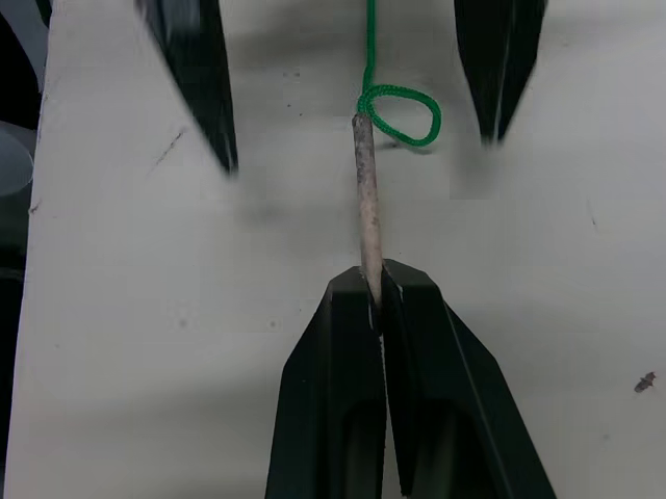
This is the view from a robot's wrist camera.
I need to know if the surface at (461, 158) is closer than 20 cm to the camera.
yes
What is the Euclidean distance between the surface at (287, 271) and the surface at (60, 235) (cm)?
6.9
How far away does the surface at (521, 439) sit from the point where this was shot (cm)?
5.7
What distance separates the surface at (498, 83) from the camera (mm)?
95
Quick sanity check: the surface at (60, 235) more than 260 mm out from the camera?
no
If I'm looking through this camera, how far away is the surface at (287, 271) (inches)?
4.5
